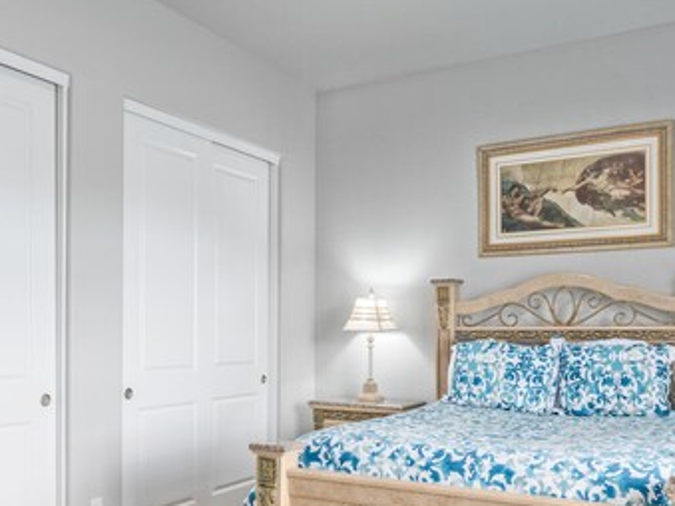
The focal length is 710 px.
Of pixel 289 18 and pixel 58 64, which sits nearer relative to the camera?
pixel 58 64

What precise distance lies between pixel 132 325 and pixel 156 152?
0.95 metres

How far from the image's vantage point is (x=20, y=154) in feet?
10.2

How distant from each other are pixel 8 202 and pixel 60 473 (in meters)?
1.24

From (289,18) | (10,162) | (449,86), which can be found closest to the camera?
(10,162)

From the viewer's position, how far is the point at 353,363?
4925 millimetres

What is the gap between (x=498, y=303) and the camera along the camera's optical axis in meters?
4.40

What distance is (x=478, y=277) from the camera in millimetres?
4578

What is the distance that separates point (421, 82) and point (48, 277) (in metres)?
2.85

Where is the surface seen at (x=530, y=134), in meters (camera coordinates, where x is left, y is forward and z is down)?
(-1.20, 4.52, -0.72)

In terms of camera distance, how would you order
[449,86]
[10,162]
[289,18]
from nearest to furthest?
[10,162] → [289,18] → [449,86]

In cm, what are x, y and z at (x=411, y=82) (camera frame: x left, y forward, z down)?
(-50, 496, -115)

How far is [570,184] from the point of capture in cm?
436

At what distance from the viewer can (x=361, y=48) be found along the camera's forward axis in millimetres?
4507

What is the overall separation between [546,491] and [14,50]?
2747 mm

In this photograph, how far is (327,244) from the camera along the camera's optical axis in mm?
5134

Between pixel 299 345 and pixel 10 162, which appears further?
pixel 299 345

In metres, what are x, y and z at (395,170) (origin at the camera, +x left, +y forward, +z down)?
(-0.39, 4.95, -0.56)

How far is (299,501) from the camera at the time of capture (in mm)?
2632

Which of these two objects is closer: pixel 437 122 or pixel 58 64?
pixel 58 64

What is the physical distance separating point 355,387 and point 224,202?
1.59 m

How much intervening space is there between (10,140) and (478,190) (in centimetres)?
280

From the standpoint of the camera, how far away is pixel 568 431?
3000 mm
